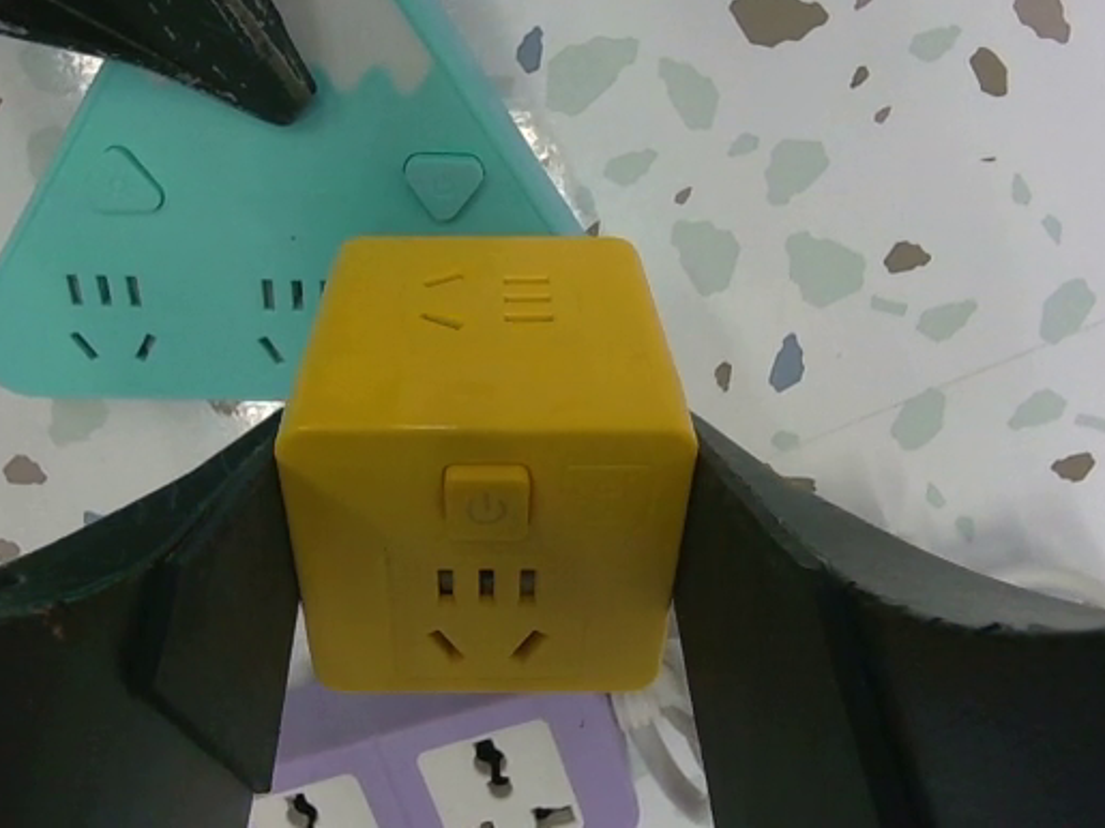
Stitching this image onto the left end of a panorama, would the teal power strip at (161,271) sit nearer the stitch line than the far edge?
no
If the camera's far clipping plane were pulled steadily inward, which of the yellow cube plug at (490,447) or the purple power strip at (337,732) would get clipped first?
the purple power strip
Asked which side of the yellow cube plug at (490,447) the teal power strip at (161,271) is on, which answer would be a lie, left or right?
right
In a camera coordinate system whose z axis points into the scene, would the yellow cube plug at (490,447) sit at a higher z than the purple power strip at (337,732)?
no
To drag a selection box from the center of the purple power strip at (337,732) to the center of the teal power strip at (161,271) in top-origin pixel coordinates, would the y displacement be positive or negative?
negative
